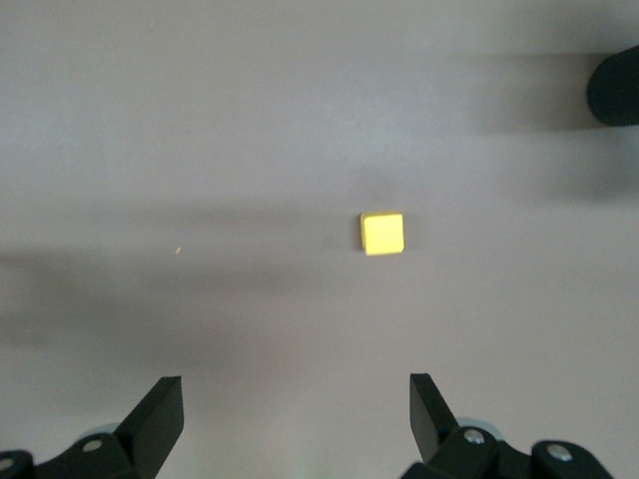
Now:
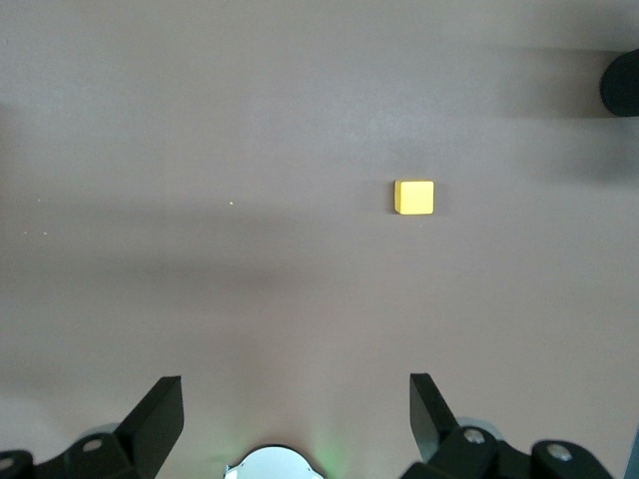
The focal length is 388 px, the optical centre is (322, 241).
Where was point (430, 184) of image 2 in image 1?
[399, 218]
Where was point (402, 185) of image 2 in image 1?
[367, 221]
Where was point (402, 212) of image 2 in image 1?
[369, 252]
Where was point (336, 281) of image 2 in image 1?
[303, 330]
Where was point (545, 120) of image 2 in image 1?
[527, 135]
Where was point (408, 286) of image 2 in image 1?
[385, 331]
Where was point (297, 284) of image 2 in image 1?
[258, 335]
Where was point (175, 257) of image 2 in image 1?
[120, 313]
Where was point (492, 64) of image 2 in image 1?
[462, 76]
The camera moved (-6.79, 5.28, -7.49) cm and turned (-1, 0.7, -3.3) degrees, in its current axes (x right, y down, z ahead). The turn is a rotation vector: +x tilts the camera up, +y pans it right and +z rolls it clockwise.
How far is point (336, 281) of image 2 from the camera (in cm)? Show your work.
In image 1: (303, 330)
Lens distortion: small
Without the rotation = (303, 330) rotated by (1, -0.7, 3.3) degrees = (293, 322)
Disparity in x = 293 - 336 = -43 px
Pixels from centre = 293 - 322 = -29 px
Depth = (focal length * move right - pixels from centre * move ahead) / disparity = (388 * (-6.79) - (-29) * (-7.49)) / (-43) = (-2634.52 - 217.21) / (-43) = -2851.73 / (-43) = 66.3 cm
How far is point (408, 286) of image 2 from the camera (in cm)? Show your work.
In image 1: (385, 331)
Lens distortion: small
Without the rotation = (385, 331) rotated by (1, -0.7, 3.3) degrees = (375, 327)
Disparity in y = 327 - 286 = 41 px
Pixels from centre = 327 - 241 = 86 px
Depth = (focal length * move down - pixels from centre * move ahead) / disparity = (388 * 5.28 - 86 * (-7.49)) / 41 = (2048.64 - (-644.14)) / 41 = 2692.78 / 41 = 65.7 cm
